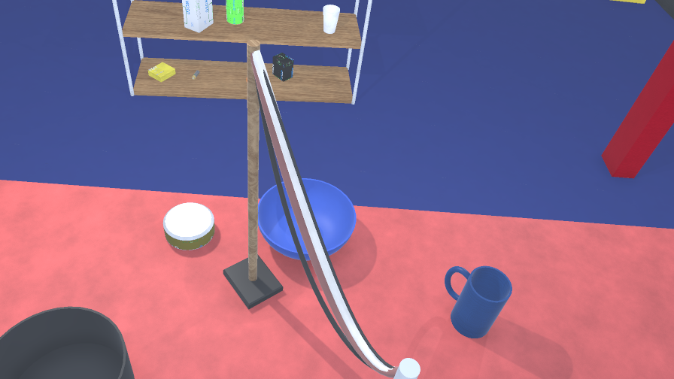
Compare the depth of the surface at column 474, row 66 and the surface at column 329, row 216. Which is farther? the surface at column 474, row 66
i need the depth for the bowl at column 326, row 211 100.7 centimeters.
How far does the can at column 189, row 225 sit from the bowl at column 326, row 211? Somewhere around 24.5 centimeters.
